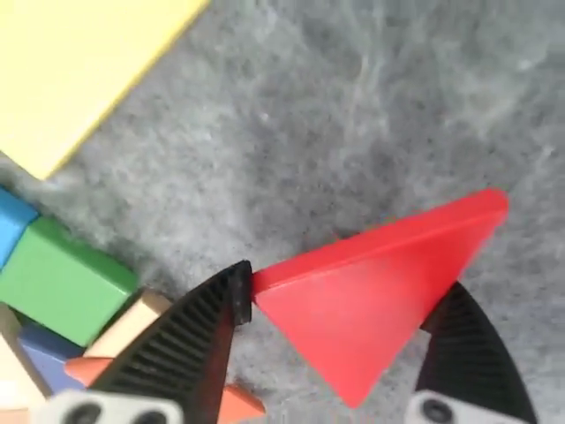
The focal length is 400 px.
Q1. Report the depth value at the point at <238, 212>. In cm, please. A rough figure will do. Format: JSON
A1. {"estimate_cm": 12}

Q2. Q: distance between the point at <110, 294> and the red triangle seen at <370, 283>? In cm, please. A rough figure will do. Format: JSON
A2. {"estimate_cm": 8}

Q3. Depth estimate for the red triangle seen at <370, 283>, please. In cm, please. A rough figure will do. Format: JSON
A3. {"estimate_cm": 10}

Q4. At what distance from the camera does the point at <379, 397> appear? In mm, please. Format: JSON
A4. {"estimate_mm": 159}

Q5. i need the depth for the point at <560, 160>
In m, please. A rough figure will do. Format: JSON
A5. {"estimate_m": 0.11}

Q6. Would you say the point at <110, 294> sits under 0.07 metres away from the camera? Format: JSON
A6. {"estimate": false}

